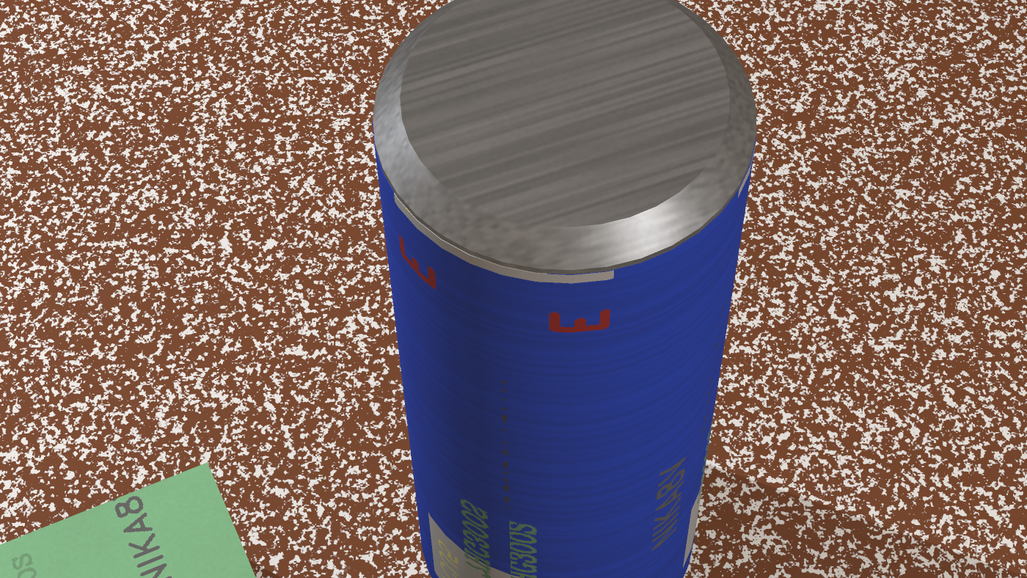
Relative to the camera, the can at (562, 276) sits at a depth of 24.0 centimeters.
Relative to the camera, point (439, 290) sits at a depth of 25.4 centimeters.
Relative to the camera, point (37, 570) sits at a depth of 32.5 centimeters.
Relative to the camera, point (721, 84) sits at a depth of 25.1 centimeters.
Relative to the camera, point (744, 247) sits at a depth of 40.0 centimeters.
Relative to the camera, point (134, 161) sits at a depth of 41.5 centimeters.
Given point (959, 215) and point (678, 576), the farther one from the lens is point (959, 215).
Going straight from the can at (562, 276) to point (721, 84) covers 3.6 centimeters.
